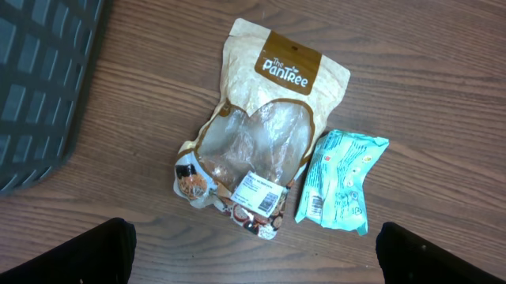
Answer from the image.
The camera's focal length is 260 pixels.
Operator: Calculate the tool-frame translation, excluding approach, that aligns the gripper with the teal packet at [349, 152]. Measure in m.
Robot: 0.106 metres to the right, 0.063 metres down
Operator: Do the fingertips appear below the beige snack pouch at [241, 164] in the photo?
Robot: yep
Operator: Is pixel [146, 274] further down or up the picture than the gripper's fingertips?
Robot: down
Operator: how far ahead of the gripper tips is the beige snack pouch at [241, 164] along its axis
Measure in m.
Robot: 0.165 metres
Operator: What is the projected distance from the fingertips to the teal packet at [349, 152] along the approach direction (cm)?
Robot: 18.1 centimetres
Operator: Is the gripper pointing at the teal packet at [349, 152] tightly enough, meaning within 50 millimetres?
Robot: nope
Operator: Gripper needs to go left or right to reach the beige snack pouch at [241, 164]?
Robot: left
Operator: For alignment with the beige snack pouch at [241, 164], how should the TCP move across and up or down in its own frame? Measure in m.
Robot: 0.013 metres to the left, 0.069 metres down
